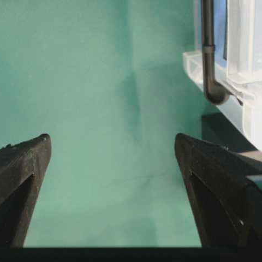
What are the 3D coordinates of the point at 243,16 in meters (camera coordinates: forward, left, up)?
(0.208, -0.066, 0.067)

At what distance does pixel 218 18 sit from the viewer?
28.8 centimetres

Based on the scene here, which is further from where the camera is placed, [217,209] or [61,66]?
[61,66]

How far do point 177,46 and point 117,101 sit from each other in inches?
3.48

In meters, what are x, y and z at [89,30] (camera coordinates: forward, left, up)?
(0.352, 0.042, 0.102)

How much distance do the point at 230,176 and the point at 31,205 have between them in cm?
8.0

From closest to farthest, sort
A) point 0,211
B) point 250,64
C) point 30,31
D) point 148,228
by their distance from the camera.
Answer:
point 0,211
point 250,64
point 30,31
point 148,228

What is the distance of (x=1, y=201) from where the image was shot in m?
0.110

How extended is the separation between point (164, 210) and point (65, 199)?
0.136 m

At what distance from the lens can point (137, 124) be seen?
1.349ft

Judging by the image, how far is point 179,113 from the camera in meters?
0.415

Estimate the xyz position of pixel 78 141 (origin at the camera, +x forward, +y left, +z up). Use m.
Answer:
(0.406, 0.062, -0.012)

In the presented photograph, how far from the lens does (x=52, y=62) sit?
0.359 m

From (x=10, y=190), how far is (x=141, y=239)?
404mm

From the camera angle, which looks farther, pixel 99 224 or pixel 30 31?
pixel 99 224

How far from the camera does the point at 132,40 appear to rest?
14.38 inches

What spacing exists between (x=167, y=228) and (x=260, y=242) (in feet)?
1.368

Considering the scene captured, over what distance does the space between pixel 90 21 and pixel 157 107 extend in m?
0.124

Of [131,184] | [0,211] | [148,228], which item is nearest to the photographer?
[0,211]

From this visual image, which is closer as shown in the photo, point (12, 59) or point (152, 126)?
point (12, 59)

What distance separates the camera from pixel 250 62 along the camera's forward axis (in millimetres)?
219

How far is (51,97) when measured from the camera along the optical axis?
376mm

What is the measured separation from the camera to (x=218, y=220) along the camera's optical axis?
0.429ft
